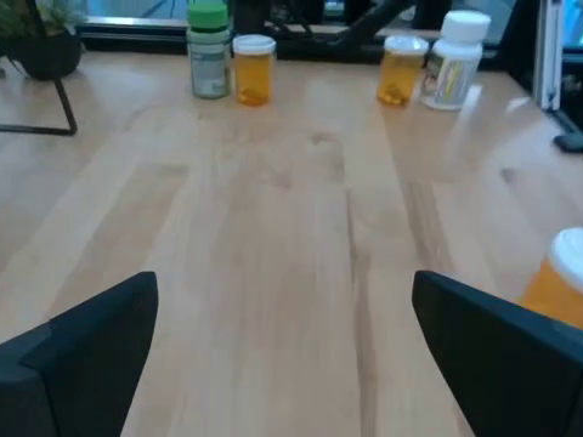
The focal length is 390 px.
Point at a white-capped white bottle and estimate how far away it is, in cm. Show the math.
Position in the image: (458, 49)
Opposite edges: (432, 51), (476, 67)
Size in pixels = √((476 − 432)² + (67 − 51)²) = 47 px
Actual size ≈ 4.9 cm
Depth = focal length × actual size ÷ size in pixels = 390 × 4.9 ÷ 47 = 40.7 cm
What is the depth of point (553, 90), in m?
0.450
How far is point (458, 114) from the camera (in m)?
0.439
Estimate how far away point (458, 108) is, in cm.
44.2
